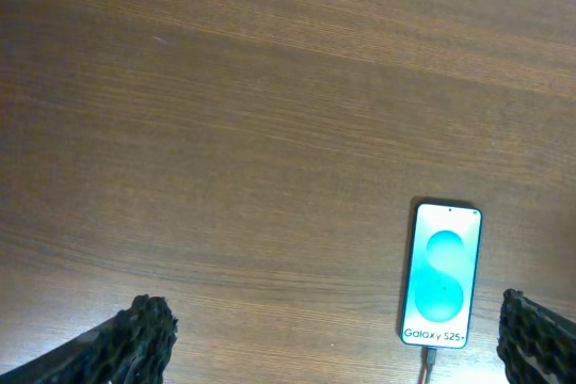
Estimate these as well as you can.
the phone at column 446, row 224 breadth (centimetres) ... 7.3
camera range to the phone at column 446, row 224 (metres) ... 0.381
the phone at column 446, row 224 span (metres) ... 0.159
